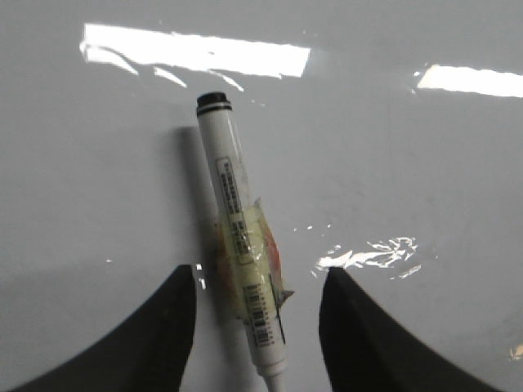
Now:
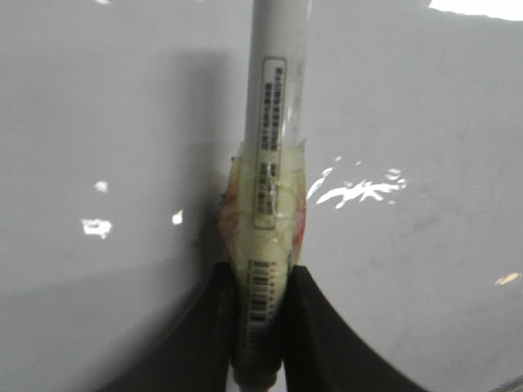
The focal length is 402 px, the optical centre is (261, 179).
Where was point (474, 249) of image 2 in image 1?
[442, 291]
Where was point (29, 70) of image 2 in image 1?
[130, 166]
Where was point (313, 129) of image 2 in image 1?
[311, 199]
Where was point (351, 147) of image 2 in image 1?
[340, 211]
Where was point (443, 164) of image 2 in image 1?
[410, 223]
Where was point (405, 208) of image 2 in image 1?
[384, 257]
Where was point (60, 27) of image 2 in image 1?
[150, 139]
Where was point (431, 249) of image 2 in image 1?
[407, 290]
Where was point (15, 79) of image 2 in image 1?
[122, 172]
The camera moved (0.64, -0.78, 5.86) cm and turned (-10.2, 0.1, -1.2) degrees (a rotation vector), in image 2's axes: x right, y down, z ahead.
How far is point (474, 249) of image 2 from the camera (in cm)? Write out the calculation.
Same point in image 1: (442, 291)
Lens distortion: small
Corrected for the turn = (442, 291) rotated by (10.2, -0.1, 1.2) degrees = (434, 220)
Shift in x = 434 - 474 = -40 px
Pixels from centre = 434 - 261 = 173 px
Depth = (focal length * move right - pixels from centre * move ahead) / shift = (402 * 0.64 - 173 * 5.86) / (-40) = (257.28 - 1013.78) / (-40) = -756.5 / (-40) = 18.9 cm
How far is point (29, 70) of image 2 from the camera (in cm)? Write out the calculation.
Same point in image 1: (130, 166)
Lens distortion: small
Corrected for the turn = (130, 166) rotated by (10.2, -0.1, 1.2) degrees = (127, 90)
Shift in x = 127 - 29 = 98 px
Pixels from centre = 127 - 261 = -134 px
Depth = (focal length * move right - pixels from centre * move ahead) / shift = (402 * 0.64 - (-134) * 5.86) / 98 = (257.28 - (-785.24)) / 98 = 1042.52 / 98 = 10.6 cm
